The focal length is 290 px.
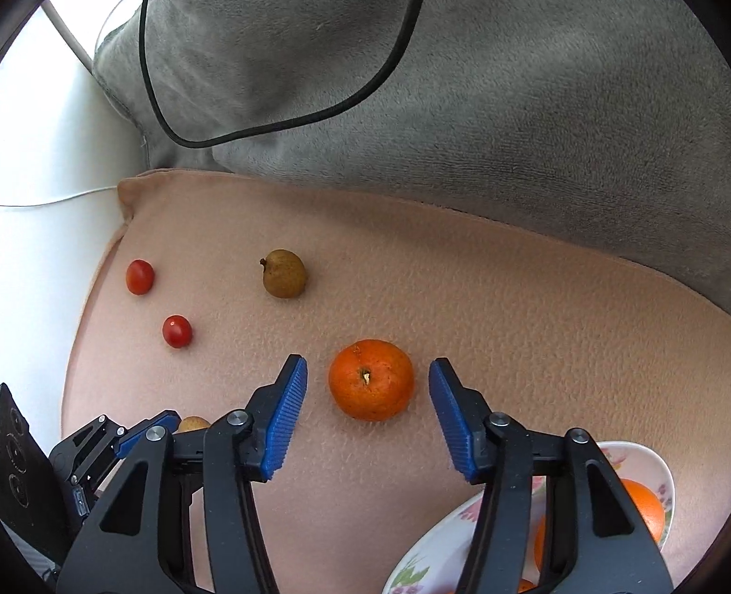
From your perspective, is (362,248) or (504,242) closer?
(504,242)

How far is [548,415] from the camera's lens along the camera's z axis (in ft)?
0.393

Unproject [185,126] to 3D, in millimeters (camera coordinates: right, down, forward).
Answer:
(-164, -154, 190)

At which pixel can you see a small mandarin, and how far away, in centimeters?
(371, 380), 12.1 centimeters

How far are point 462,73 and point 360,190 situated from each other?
97 mm

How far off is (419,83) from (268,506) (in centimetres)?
22.7

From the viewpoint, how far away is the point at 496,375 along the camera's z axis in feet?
0.439

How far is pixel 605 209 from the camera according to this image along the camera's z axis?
86mm

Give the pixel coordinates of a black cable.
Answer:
(279, 126)

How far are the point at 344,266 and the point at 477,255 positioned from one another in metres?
0.079

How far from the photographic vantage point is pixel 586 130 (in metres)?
0.061

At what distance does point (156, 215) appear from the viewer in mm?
245

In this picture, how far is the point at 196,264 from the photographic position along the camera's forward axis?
206 millimetres

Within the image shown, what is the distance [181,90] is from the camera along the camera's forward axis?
13.5 cm

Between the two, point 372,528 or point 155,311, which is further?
point 155,311

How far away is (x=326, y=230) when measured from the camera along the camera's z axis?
0.601 ft

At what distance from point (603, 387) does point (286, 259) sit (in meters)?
0.198

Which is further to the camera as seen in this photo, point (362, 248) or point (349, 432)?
point (362, 248)

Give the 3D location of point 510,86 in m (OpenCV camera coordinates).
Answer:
(0.047, -0.067, 0.065)

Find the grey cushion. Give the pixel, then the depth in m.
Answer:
(456, 112), 0.084 m
